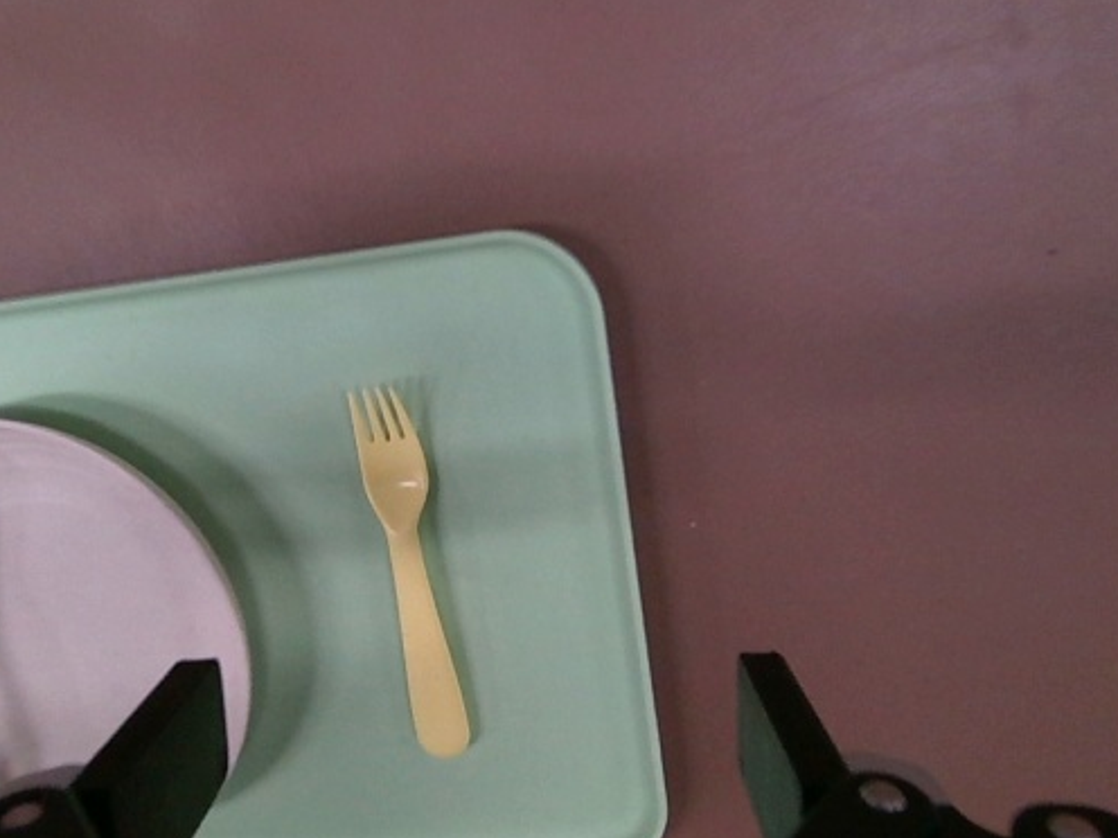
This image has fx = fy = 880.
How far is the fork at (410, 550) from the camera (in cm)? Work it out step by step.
Actual size ≈ 15.5 cm
Opposite edges: (378, 388), (452, 755)
Size in the image = √((452 − 378)² + (755 − 388)²) = 374 px
Distance from the camera = focal length × actual size ÷ size in the image = 880 × 15.5 ÷ 374 = 36.5 cm
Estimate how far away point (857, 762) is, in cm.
34.0
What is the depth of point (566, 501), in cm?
33.1
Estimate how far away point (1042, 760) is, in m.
0.329
